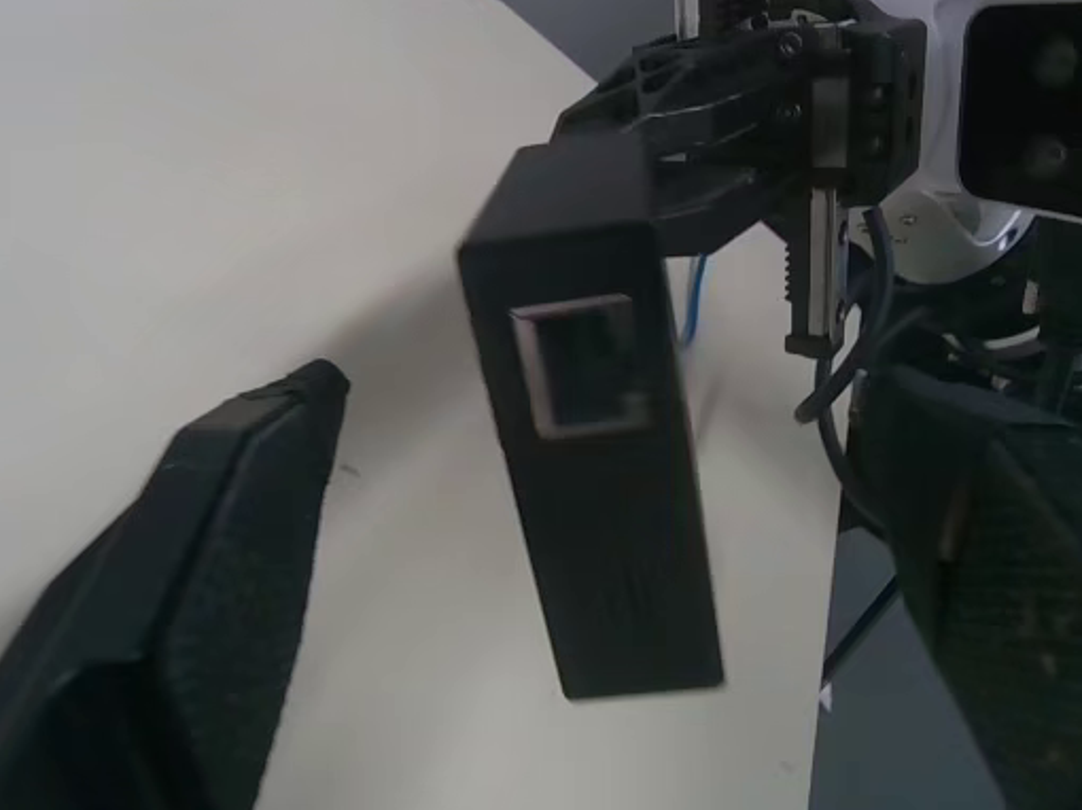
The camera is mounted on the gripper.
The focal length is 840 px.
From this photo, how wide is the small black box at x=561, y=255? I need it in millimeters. 19 mm
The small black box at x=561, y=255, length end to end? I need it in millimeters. 67 mm
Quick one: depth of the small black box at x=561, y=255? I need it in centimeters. 8.0 cm
